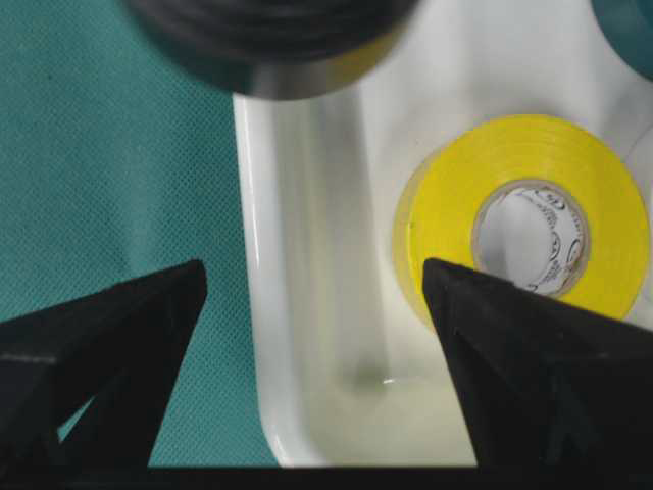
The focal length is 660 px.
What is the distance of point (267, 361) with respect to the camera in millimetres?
156

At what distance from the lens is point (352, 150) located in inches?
8.00

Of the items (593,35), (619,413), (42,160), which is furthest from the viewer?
(593,35)

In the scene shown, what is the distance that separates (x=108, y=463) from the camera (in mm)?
115

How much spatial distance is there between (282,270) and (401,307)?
5.9 cm

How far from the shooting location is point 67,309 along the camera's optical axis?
11.2cm

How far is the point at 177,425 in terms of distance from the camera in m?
0.196

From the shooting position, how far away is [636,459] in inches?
3.06

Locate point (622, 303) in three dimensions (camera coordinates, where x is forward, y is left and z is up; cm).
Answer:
(19.3, -8.7, -1.4)

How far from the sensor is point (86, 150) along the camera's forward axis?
7.67 inches

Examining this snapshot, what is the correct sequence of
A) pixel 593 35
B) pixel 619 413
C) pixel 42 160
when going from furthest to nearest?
1. pixel 593 35
2. pixel 42 160
3. pixel 619 413

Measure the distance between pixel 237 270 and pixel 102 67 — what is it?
72mm

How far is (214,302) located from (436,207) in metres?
0.071

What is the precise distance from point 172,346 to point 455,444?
94 mm

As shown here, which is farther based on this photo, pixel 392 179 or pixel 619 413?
pixel 392 179

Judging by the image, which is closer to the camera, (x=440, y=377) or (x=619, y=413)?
(x=619, y=413)

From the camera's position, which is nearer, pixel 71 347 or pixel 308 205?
pixel 71 347

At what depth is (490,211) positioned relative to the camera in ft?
0.680

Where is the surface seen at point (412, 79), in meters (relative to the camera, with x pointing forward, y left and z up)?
(0.207, -0.028, 0.055)

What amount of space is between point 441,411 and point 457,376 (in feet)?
0.210

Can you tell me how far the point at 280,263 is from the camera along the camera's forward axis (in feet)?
0.516

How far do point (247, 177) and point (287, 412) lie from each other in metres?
0.056

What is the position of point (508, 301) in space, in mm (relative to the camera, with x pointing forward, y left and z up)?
(115, -32, -8)
